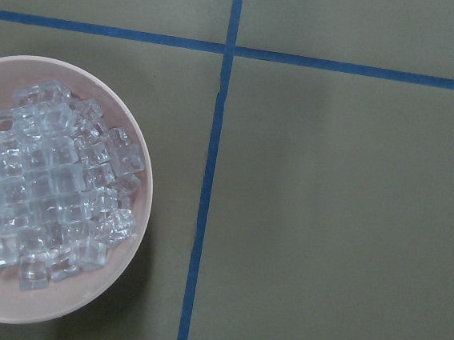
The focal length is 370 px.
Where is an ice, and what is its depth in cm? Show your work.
Position in the image: (33, 274)
Edges: (32, 254), (33, 289)
Span in the image = sqrt((33 - 32)^2 + (289 - 254)^2) = 35 px
Real span: about 2.9 cm
Depth = focal length * real span / span in the image = 370 * 2.9 / 35 = 30.7 cm
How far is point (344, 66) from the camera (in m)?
0.38
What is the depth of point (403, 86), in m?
0.38
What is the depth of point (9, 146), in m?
0.32
